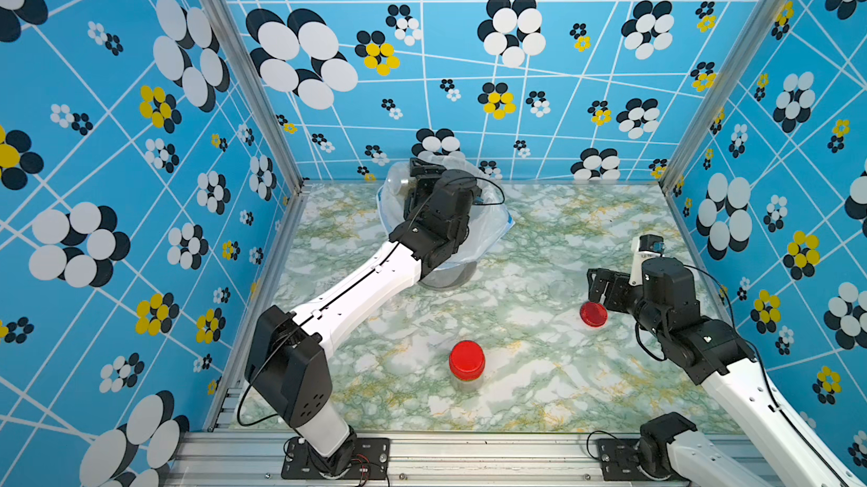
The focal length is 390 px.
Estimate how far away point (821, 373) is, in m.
0.74
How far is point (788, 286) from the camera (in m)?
0.81
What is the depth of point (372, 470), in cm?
73.7
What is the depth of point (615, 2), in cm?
85.8
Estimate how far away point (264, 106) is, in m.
1.03
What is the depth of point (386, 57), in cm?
96.1
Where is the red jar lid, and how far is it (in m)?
(595, 315), 0.929 m
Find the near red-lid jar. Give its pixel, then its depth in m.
(467, 359), 0.753 m
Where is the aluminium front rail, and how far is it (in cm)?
(426, 476), 74.1 cm
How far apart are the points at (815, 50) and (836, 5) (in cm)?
7.6
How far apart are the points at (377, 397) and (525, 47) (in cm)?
87.1
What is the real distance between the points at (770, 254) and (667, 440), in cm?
49.8
